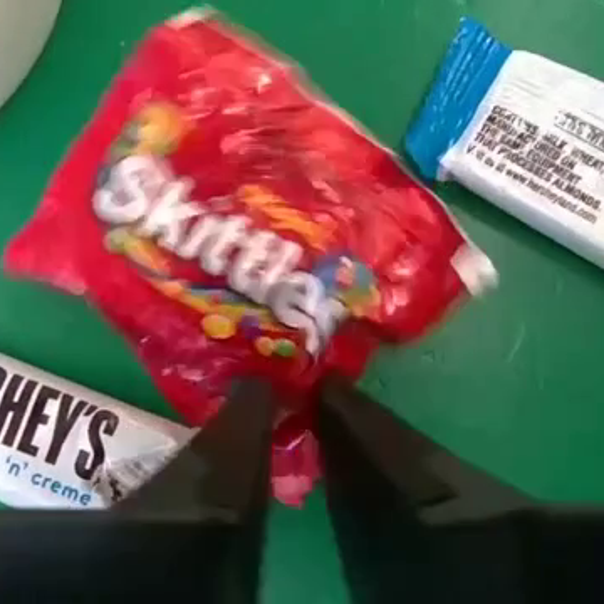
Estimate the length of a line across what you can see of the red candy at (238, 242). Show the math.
Actual size ≈ 7.3 cm
Endpoints: (92, 120), (369, 352)
Size in pixels = √((369 − 92)² + (352 − 120)²) = 361 px
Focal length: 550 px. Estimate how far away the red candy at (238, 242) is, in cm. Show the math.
Distance from the camera = focal length × actual size ÷ size in pixels = 550 × 7.3 ÷ 361 = 11.1 cm
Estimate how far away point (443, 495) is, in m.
0.06
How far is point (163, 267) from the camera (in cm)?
10.7
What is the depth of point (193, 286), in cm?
10.6
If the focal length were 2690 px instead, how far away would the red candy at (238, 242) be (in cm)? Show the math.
Distance from the camera = focal length × actual size ÷ size in pixels = 2690 × 7.3 ÷ 361 = 54.4 cm
